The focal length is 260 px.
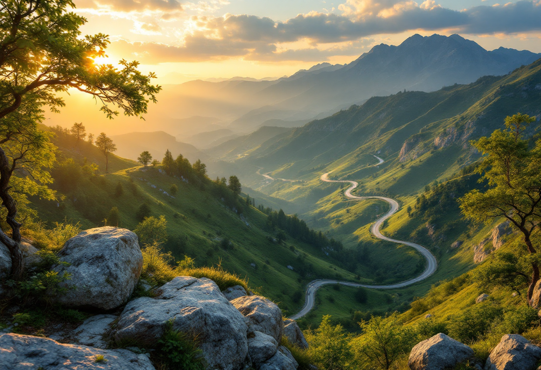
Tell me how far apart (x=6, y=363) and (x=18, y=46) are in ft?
40.0

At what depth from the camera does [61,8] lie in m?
11.8

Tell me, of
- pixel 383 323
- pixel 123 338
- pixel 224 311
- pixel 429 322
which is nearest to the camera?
pixel 123 338

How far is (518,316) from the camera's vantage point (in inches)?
829

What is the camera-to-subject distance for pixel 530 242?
1096 inches

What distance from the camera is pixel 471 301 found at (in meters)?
60.0

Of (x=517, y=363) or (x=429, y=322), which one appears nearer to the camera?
(x=517, y=363)

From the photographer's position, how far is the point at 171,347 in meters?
11.4

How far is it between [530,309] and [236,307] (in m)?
24.5

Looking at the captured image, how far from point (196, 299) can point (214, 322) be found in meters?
1.81

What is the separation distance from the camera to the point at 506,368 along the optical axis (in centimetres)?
1619

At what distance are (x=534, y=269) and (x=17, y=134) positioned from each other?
46.6m

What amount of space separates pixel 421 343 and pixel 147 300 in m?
21.6

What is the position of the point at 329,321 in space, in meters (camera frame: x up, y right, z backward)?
(-17.22, 7.36, -32.28)

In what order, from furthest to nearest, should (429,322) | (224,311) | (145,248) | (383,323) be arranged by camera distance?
(429,322)
(383,323)
(145,248)
(224,311)

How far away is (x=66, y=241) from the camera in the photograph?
1581 centimetres

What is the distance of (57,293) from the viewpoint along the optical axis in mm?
12898

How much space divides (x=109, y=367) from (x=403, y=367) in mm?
22284

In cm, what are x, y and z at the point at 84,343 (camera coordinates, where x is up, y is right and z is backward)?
(-686, -801, -1106)

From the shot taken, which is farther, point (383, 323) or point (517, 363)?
point (383, 323)

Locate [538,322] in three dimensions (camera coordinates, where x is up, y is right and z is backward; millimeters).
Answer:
(-10801, 21059, -20188)

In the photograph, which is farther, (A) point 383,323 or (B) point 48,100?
(A) point 383,323

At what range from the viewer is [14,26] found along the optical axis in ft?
36.9
